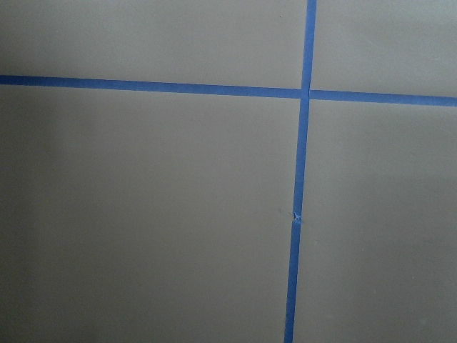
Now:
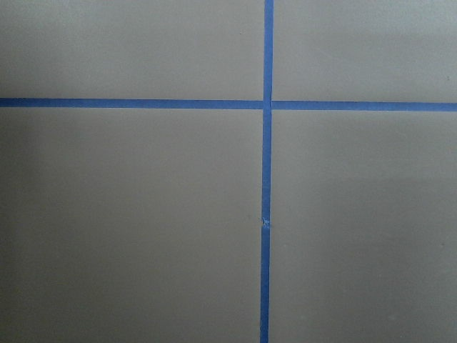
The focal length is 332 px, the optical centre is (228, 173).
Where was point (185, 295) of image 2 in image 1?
[210, 288]
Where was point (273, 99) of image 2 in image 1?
[311, 88]
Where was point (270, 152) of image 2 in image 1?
[305, 144]
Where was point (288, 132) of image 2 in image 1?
[326, 124]
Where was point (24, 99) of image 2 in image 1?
[51, 78]
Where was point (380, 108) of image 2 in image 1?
[424, 102]
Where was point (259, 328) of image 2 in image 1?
[284, 325]
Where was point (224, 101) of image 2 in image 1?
[260, 89]
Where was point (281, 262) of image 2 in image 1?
[311, 259]
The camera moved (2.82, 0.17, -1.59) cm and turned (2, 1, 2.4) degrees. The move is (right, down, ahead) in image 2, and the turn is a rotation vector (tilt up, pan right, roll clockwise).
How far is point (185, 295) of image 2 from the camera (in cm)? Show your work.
Same point in image 1: (210, 288)
Lens distortion: small
With the camera's turn undone = (210, 288) rotated by (-2, -1, -2.4) degrees = (209, 302)
Disparity in x = 209 − 185 = 24 px
Pixels from centre = 209 − 228 = -19 px
Depth = (focal length × move right − pixels from centre × move ahead) ÷ disparity = (332 × 2.82 − (-19) × (-1.59)) ÷ 24 = (936.24 − 30.21) ÷ 24 = 906.03 ÷ 24 = 37.8 cm
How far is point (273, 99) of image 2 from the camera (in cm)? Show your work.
Same point in image 1: (311, 88)
Lens distortion: small
With the camera's turn undone = (311, 88) rotated by (-2, -1, -2.4) degrees = (301, 97)
Disparity in x = 301 − 273 = 28 px
Pixels from centre = 301 − 228 = 73 px
Depth = (focal length × move right − pixels from centre × move ahead) ÷ disparity = (332 × 2.82 − 73 × (-1.59)) ÷ 28 = (936.24 − (-116.07)) ÷ 28 = 1052.31 ÷ 28 = 37.6 cm
